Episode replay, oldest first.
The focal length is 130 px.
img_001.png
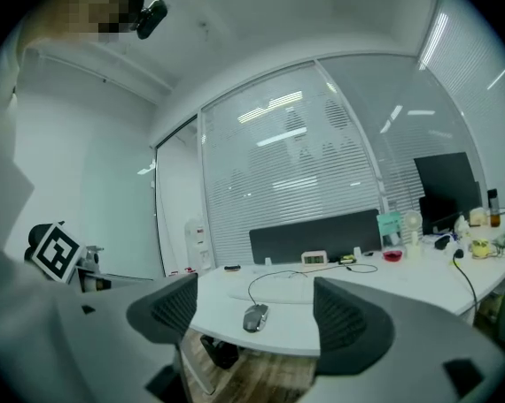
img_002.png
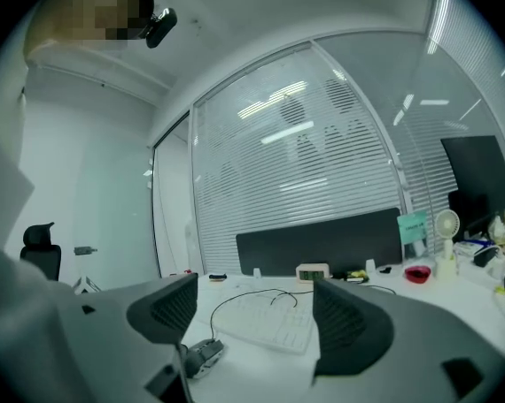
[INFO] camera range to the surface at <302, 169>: 65.9 cm
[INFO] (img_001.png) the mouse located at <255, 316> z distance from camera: 28.6 cm
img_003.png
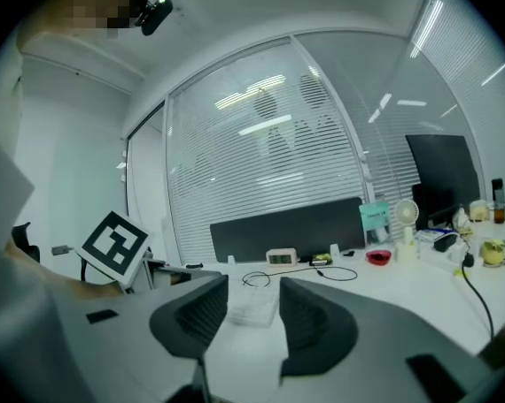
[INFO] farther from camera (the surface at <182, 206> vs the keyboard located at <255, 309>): the surface at <182, 206>
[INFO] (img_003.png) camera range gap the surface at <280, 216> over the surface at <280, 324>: 39.0 cm
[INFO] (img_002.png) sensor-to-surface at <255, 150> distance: 80.9 cm
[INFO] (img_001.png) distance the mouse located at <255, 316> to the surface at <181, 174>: 245.5 cm
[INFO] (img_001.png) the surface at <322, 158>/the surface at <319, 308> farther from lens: the surface at <322, 158>
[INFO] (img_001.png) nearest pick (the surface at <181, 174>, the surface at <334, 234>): the surface at <334, 234>
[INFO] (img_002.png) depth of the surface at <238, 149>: 86.7 cm
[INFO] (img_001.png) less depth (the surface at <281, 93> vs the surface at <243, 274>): the surface at <243, 274>
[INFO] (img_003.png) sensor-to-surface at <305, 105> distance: 66.9 cm
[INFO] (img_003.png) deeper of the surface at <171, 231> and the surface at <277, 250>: the surface at <171, 231>
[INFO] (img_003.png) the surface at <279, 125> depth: 71.5 cm
